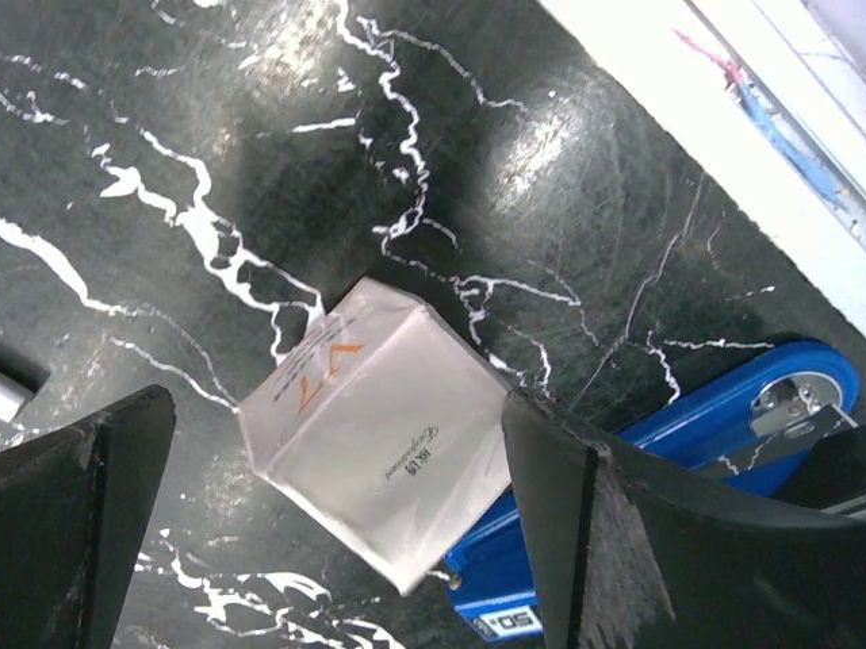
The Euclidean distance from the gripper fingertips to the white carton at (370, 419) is 1.2 cm.
